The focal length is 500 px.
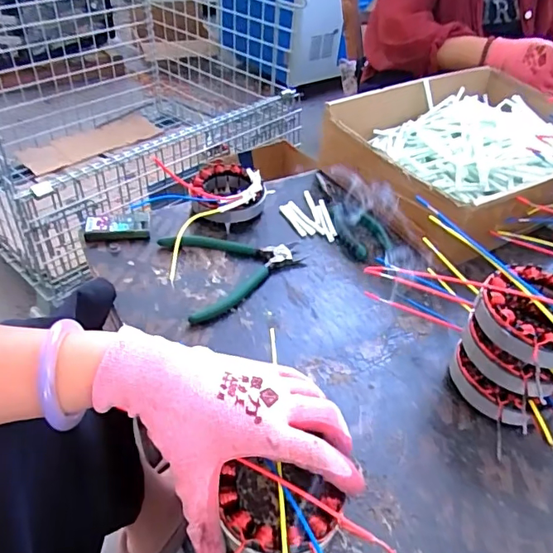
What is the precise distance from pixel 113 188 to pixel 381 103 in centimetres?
62.9

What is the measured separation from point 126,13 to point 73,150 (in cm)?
52.3

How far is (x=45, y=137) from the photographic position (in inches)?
61.21

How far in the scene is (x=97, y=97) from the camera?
1642 mm

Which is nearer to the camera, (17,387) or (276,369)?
(17,387)

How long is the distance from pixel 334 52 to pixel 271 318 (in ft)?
6.140

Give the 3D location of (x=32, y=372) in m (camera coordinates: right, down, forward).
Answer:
(-0.151, 0.060, 0.308)

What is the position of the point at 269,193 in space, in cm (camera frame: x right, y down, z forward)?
(-0.9, -10.4, 62.2)

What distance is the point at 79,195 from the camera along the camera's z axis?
1025 mm

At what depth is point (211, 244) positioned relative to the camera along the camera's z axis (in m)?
0.533

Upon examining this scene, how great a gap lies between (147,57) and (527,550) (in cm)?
187.1

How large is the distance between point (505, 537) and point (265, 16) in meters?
1.276

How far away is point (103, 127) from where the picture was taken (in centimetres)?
176.8

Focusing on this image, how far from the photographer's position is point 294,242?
54.5cm

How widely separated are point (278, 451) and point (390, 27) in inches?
36.61

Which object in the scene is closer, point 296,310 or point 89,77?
point 296,310

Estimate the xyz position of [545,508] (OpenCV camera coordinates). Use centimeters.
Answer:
(19.4, 16.8, 35.9)

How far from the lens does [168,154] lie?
43.97 inches

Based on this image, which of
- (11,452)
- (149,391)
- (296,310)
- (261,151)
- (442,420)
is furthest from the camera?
(261,151)

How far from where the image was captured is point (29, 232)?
3.175 feet

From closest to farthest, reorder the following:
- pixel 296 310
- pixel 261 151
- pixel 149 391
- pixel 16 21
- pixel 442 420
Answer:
pixel 149 391 → pixel 442 420 → pixel 296 310 → pixel 261 151 → pixel 16 21

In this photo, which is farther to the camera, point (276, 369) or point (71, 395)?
point (276, 369)

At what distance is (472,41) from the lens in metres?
0.872
